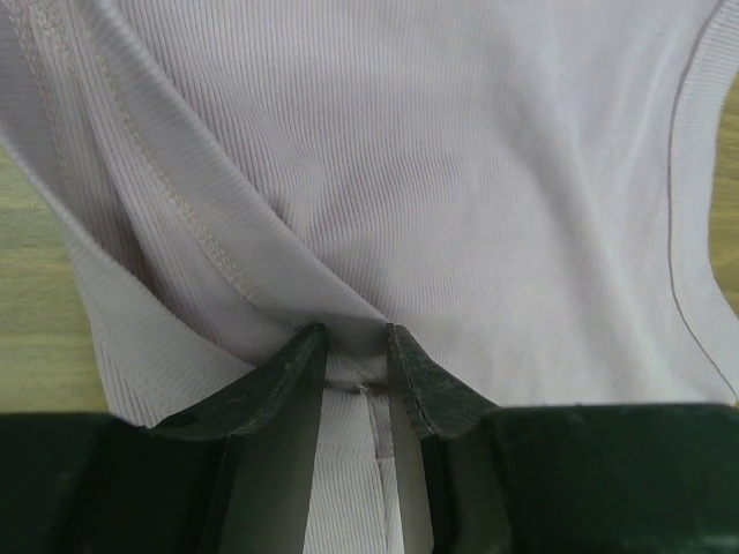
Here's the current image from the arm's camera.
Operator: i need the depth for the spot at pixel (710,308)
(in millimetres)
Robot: 228 millimetres.
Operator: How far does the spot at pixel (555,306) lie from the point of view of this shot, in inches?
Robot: 7.4 inches.
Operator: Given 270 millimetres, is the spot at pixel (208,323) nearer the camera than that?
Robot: Yes.
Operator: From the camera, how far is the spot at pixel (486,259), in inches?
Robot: 6.6 inches.
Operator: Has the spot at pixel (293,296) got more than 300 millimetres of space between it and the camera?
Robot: No.
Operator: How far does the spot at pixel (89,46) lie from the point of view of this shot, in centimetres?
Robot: 10.8 centimetres.
